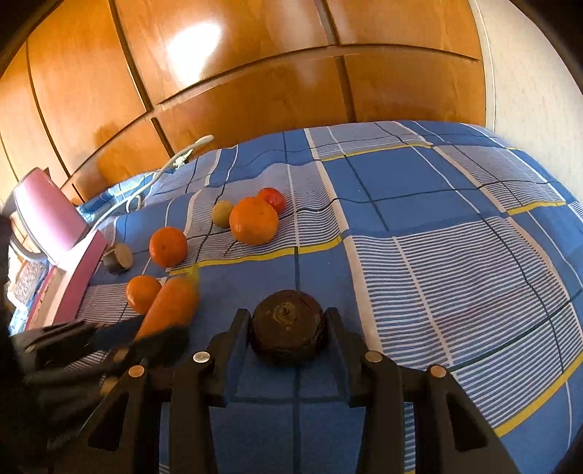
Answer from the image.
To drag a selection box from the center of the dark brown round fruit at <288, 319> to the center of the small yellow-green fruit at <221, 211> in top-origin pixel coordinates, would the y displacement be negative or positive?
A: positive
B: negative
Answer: B
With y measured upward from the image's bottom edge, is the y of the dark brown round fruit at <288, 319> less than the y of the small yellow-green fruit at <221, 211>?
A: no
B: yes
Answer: B
